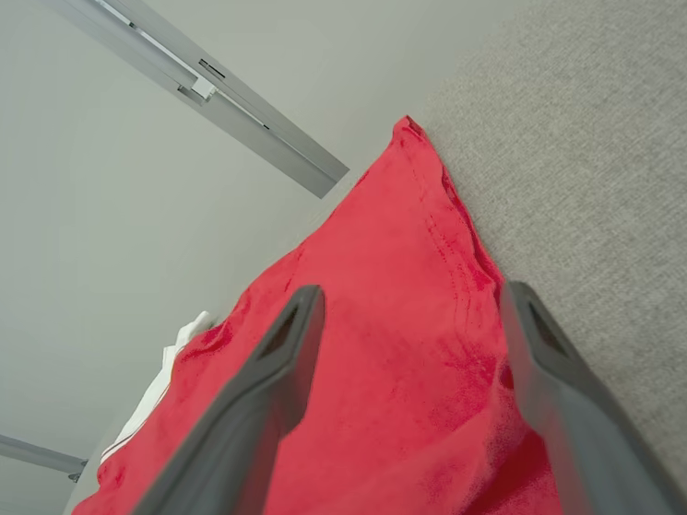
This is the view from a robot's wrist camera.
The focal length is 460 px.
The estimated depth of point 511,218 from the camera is 18.0 centimeters.
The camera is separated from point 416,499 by 13.2 centimeters.
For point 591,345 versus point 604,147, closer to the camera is point 591,345.
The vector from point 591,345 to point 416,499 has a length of 6.9 centimeters.
